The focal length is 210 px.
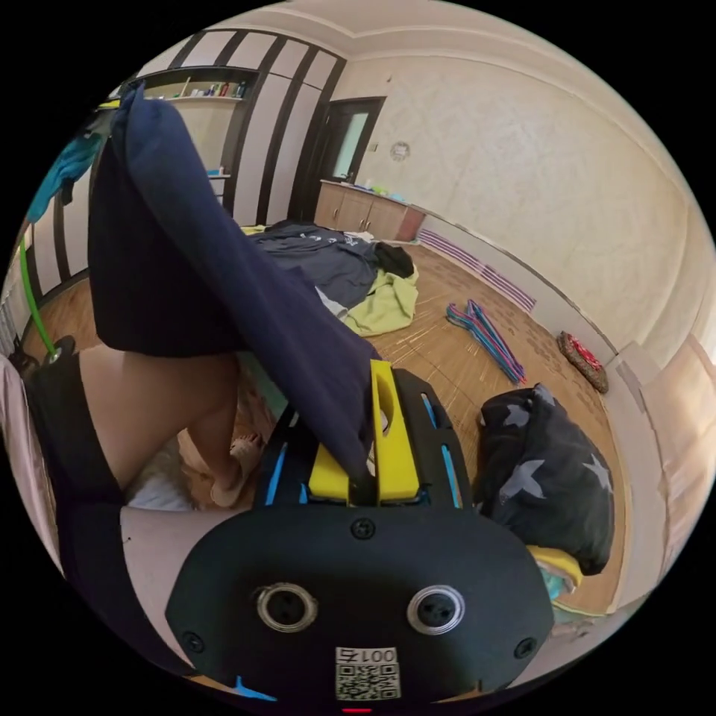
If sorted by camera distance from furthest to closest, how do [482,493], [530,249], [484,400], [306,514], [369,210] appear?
[369,210], [530,249], [484,400], [482,493], [306,514]

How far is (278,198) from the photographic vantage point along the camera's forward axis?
2.257 metres

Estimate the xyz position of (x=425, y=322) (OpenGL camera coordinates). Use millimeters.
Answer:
(205, 126, -623)

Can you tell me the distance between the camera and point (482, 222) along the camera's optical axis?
4.723 ft

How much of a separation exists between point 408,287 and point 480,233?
1612 millimetres

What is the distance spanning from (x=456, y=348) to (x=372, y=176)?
2.397m

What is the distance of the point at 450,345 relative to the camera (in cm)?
57.5

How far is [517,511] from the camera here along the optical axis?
15.4 centimetres

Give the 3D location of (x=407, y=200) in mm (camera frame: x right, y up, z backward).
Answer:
(496, 1671, -1736)

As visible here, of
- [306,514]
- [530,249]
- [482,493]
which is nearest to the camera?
[306,514]

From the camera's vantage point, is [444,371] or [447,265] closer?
[444,371]

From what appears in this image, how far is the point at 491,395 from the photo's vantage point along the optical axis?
18.85 inches

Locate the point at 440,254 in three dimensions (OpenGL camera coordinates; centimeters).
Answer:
(78.9, 105.4, -179.2)

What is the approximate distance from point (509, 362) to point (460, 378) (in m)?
0.261

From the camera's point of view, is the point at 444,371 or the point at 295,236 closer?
the point at 444,371

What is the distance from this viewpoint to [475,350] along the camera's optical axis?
618mm

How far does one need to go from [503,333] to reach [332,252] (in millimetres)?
858

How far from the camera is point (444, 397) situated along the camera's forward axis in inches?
16.23

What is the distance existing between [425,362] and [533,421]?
0.889 feet

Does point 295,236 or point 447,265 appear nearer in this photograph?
point 295,236

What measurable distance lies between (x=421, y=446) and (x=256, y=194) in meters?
3.258

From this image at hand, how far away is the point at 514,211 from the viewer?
3.986 feet

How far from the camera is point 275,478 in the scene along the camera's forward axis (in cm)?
6.0
